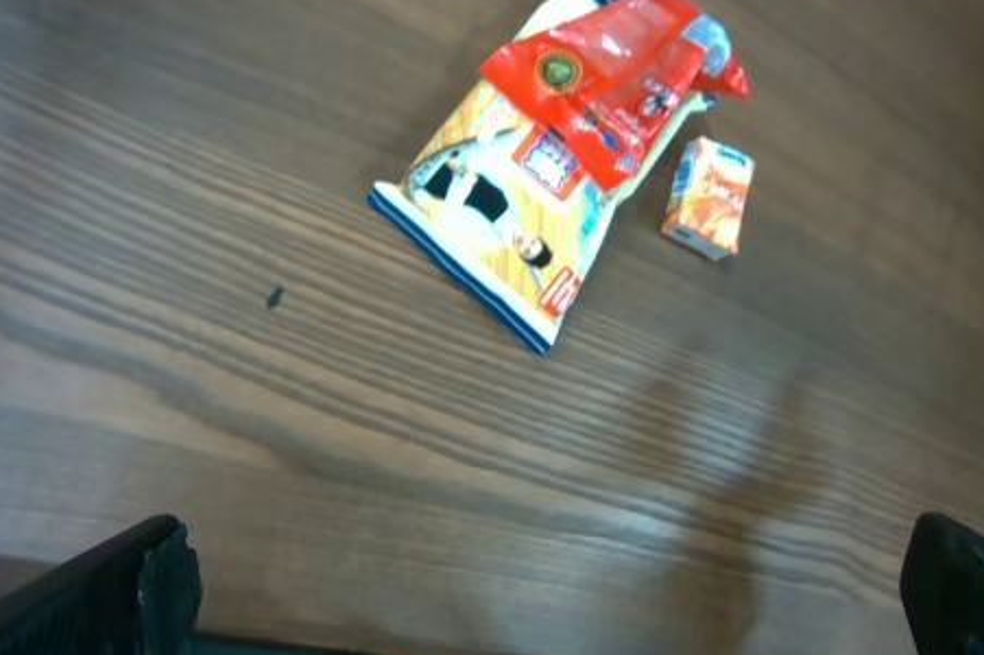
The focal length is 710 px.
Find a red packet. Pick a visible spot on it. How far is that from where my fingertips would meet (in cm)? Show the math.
Where the fingertips would meet: pixel (544, 553), depth ≈ 9.5 cm
Red packet: pixel (601, 75), depth ≈ 42.4 cm
Forward = object depth − fingertip depth = 42.4 − 9.5 = 32.9 cm
Right of the fingertips ≈ 3.1 cm
Down from the fingertips ≈ -17.0 cm
Distance = √(forward² + right² + down²) = √(32.9² + 3.1² + (-17.0)²) = 37.2 cm
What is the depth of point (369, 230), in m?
0.406
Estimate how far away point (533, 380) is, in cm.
44.3
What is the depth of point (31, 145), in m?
0.336
